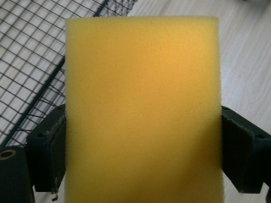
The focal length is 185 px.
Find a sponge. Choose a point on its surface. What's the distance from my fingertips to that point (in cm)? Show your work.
Where the fingertips would meet: at (139, 113), depth ≈ 11.4 cm
Sponge: at (143, 110), depth ≈ 7.6 cm
Ahead = object depth − fingertip depth = 7.6 − 11.4 = -3.8 cm
Right of the fingertips ≈ -0.1 cm
Down from the fingertips ≈ -0.4 cm
Straight-line distance = √(ahead² + right² + down²) = √((-3.8)² + (-0.1)² + (-0.4)²) = 3.8 cm
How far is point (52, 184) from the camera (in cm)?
6.8
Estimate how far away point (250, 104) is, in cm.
21.5
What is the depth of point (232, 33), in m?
0.228
